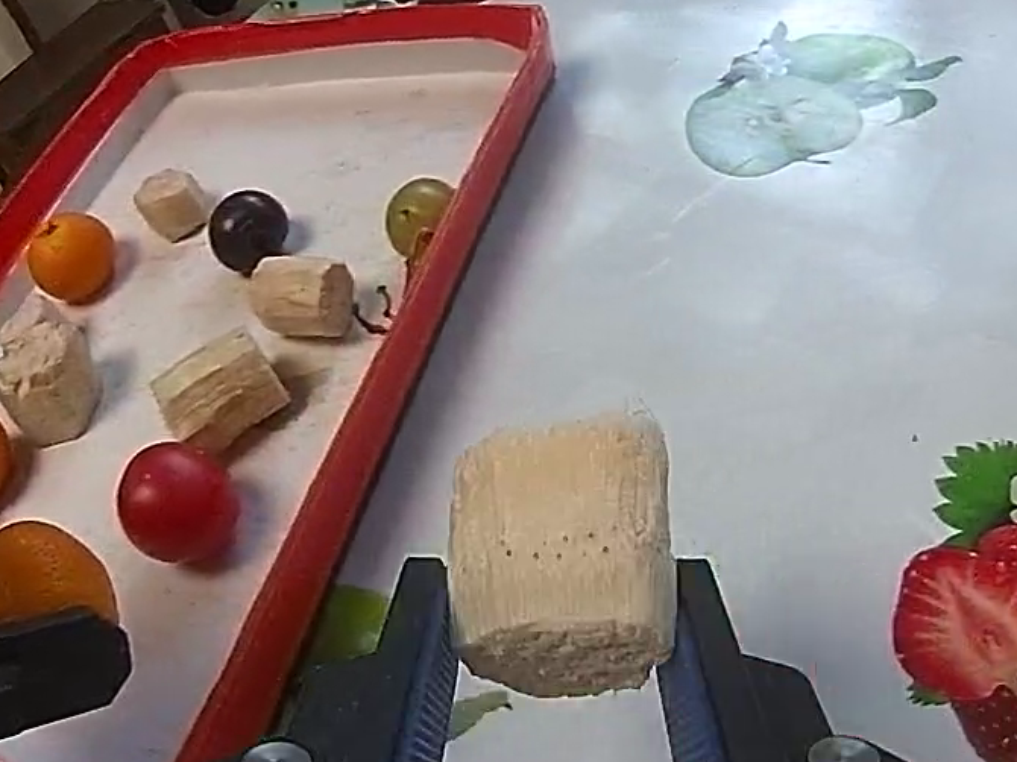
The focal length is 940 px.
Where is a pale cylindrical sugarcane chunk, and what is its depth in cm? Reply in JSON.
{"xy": [563, 573], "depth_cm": 10.7}
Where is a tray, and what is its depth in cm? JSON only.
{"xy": [318, 113], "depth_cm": 36.5}
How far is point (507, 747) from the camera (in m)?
0.184
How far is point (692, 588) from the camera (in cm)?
11.4
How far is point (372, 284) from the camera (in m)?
0.289
